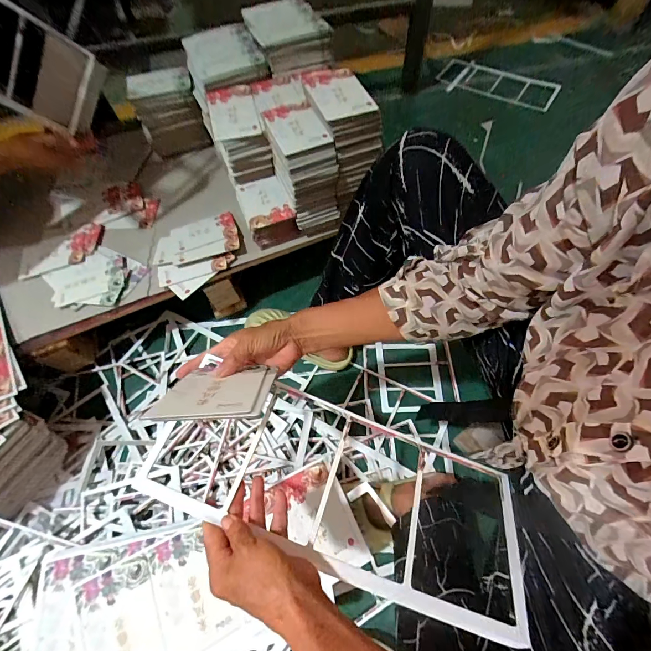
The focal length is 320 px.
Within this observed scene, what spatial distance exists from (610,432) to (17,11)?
98.1 centimetres

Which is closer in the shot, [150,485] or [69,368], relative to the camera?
[150,485]

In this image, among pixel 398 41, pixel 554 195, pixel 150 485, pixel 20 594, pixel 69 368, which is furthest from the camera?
pixel 398 41

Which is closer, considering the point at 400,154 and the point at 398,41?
the point at 400,154

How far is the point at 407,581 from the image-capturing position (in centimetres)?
29.8

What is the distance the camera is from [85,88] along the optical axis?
630mm

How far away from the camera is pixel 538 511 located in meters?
0.323

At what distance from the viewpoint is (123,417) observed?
68.0 cm

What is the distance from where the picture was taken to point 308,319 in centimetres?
40.8

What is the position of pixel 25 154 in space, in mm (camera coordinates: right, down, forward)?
(-609, -348, 659)

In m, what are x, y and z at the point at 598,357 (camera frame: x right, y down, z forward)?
(0.201, 0.023, 0.239)

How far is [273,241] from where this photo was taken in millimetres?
670

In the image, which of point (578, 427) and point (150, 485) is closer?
point (578, 427)

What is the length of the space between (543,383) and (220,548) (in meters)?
0.323

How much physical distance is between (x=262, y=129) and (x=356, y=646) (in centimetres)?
72.5

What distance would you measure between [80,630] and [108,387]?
1.390 ft

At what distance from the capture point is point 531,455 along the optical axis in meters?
0.300

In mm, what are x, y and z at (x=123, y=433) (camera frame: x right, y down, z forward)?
(-411, 219, 661)

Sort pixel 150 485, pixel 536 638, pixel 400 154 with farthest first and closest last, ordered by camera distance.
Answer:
pixel 400 154
pixel 150 485
pixel 536 638

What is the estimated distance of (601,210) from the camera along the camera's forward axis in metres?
0.207

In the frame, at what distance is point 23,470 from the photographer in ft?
1.897

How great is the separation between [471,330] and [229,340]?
0.291 meters

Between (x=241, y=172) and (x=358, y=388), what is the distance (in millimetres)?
510
